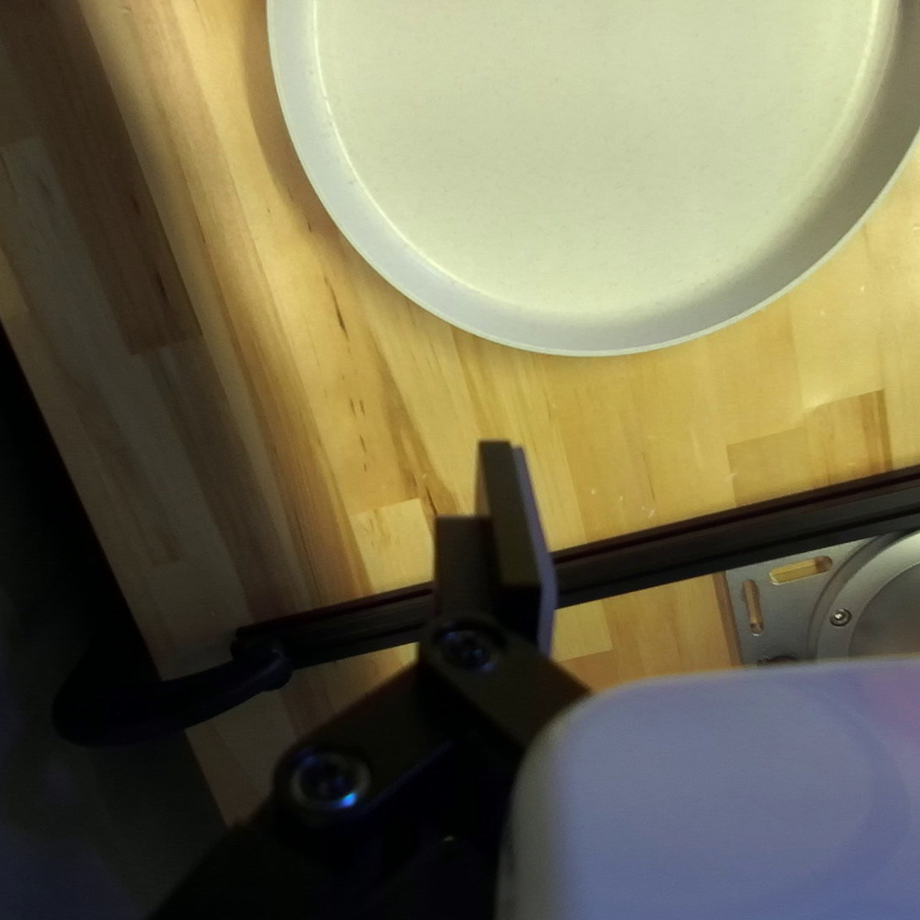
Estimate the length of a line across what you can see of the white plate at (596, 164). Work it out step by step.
Physical span ≈ 22.5 cm
Edges: (309, 177), (892, 177)
Apparent span = 892 - 309 = 583 px
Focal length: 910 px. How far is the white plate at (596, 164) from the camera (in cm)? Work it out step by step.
Distance from the camera = focal length × physical span / apparent span = 910 × 22.5 / 583 = 35.1 cm
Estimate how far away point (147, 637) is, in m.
0.447
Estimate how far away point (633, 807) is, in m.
0.069
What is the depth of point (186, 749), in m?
0.489
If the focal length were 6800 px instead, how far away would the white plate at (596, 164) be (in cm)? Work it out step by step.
Distance from the camera = focal length × physical span / apparent span = 6800 × 22.5 / 583 = 262.4 cm
